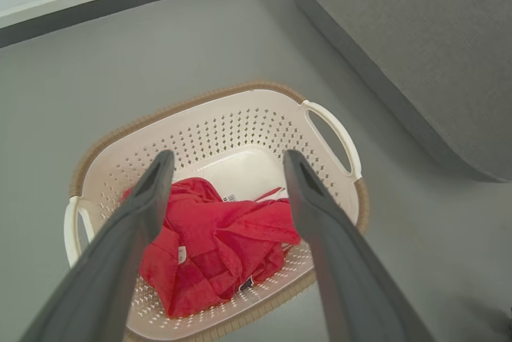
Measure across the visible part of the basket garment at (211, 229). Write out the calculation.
Actual size ≈ 16.3 cm
Edges: (192, 177), (235, 293)
Size in the image = √((235 − 192)² + (293 − 177)²) = 124 px
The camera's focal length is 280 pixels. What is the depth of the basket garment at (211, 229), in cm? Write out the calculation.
Depth = focal length × actual size ÷ size in the image = 280 × 16.3 ÷ 124 = 36.8 cm
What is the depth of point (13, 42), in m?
0.54
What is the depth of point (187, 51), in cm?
56.8
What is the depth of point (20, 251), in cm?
39.1
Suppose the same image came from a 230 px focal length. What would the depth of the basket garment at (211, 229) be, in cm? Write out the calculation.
Depth = focal length × actual size ÷ size in the image = 230 × 16.3 ÷ 124 = 30.2 cm
